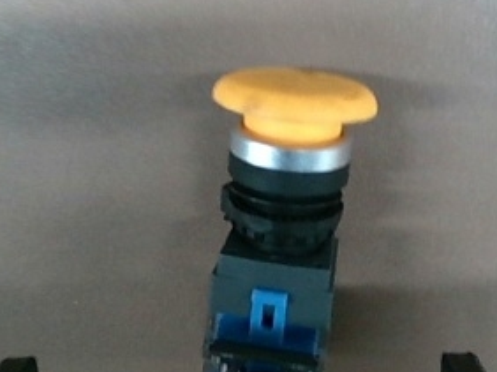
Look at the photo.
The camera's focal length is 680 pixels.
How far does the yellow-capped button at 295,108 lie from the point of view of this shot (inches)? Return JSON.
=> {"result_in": 6}
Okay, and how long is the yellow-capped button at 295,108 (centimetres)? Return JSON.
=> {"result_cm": 4}
